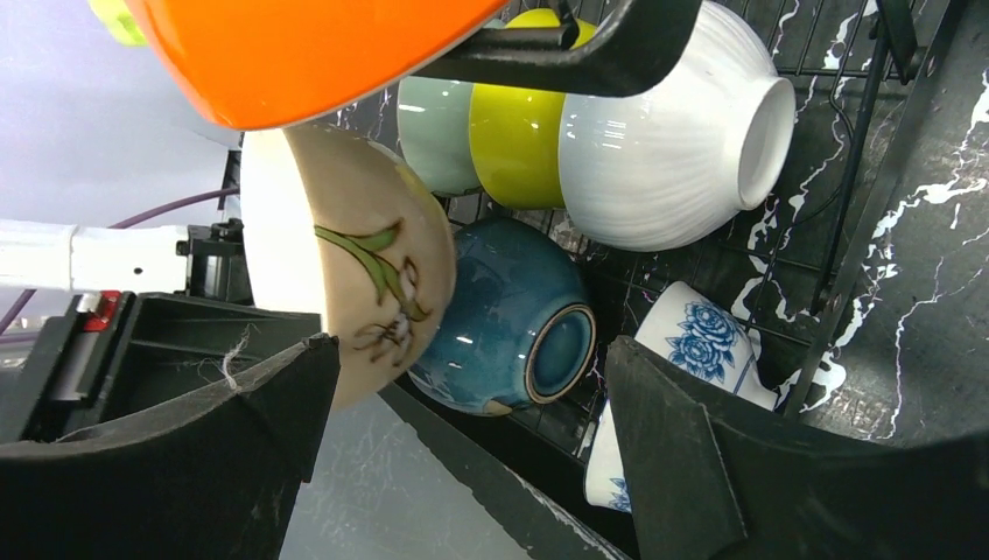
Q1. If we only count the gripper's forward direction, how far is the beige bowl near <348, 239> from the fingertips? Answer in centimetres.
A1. About 2.8 cm.

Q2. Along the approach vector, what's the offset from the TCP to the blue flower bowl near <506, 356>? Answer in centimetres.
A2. Approx. 5.5 cm.

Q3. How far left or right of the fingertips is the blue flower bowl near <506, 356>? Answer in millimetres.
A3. It's 14 mm to the right.

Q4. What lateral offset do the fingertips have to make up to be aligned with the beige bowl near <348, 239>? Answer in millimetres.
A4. Should be 37 mm to the left.

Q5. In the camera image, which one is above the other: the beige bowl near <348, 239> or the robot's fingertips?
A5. In the camera image, the beige bowl near <348, 239> is above the robot's fingertips.

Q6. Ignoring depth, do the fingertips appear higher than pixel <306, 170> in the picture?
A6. No.

